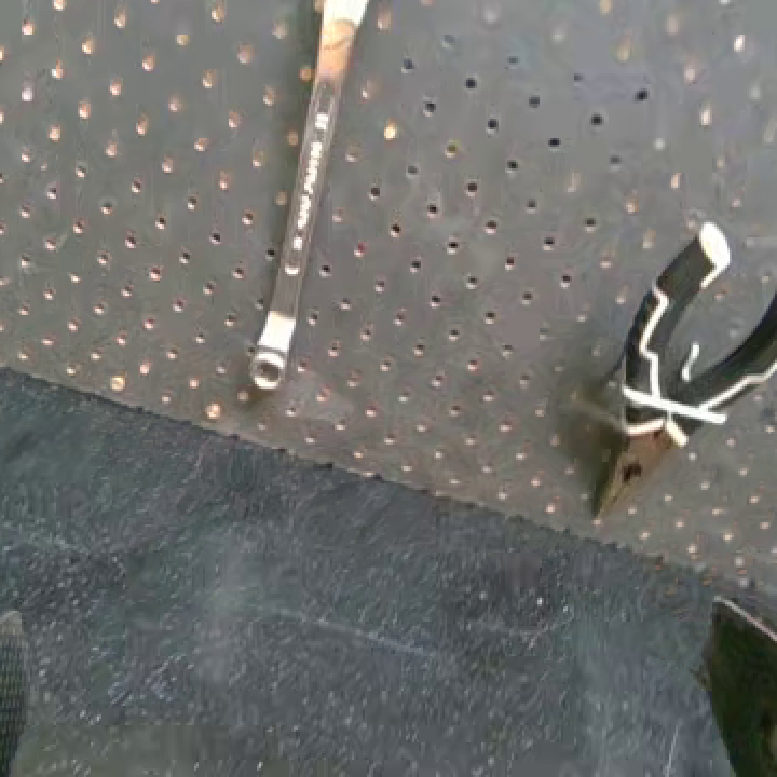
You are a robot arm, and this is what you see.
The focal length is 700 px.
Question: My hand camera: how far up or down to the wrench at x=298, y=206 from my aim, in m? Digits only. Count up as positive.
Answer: 0.013

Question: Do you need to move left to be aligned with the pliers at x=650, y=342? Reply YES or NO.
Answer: NO

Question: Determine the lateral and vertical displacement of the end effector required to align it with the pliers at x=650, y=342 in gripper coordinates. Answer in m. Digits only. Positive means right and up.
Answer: (0.104, -0.030)

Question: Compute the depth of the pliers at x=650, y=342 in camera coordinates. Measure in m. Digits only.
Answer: 0.271

